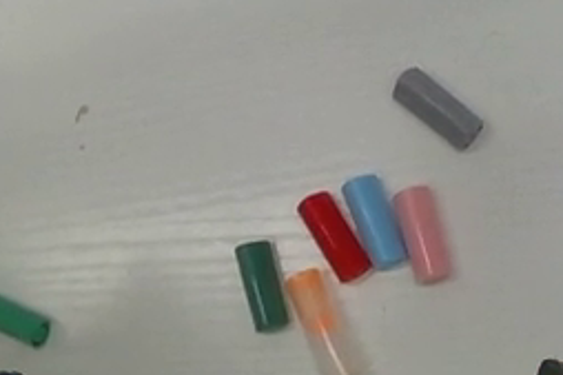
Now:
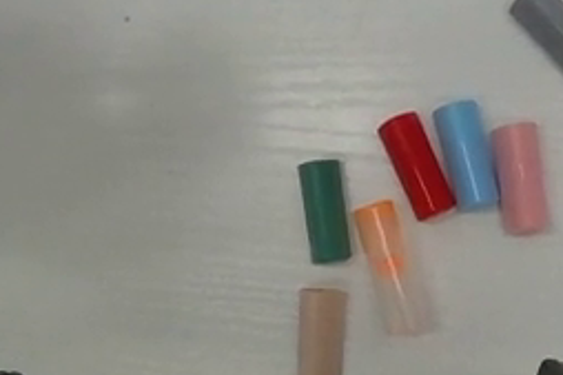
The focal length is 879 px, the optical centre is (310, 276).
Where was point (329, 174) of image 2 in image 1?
[261, 253]
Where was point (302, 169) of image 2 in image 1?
[238, 252]
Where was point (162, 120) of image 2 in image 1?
[119, 228]
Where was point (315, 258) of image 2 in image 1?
[258, 328]
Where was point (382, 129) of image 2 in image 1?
[300, 208]
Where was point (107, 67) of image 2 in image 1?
[69, 189]
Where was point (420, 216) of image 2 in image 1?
[342, 279]
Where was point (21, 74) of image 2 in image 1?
out of view
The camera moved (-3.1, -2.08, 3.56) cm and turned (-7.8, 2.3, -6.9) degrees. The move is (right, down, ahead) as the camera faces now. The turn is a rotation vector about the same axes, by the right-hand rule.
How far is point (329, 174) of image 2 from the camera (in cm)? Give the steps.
Match in image 1: (261, 253)
Lens distortion: small
Corrected for the turn = (261, 253) rotated by (7.8, -2.3, 6.9) degrees = (235, 124)
Disparity in x = 235 - 329 = -94 px
Pixels from centre = 235 - 310 = -75 px
Depth = (focal length · move right - pixels from centre · move ahead) / disparity = (879 · (-3.1) - (-75) · 3.56) / (-94) = (-2724.9 - (-267)) / (-94) = -2457.9 / (-94) = 26.1 cm
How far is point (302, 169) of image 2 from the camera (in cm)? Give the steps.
Match in image 1: (238, 252)
Lens distortion: small
Corrected for the turn = (238, 252) rotated by (7.8, -2.3, 6.9) degrees = (212, 120)
Disparity in x = 212 - 302 = -90 px
Pixels from centre = 212 - 310 = -98 px
Depth = (focal length · move right - pixels from centre · move ahead) / disparity = (879 · (-3.1) - (-98) · 3.56) / (-90) = (-2724.9 - (-348.88)) / (-90) = -2376.02 / (-90) = 26.4 cm
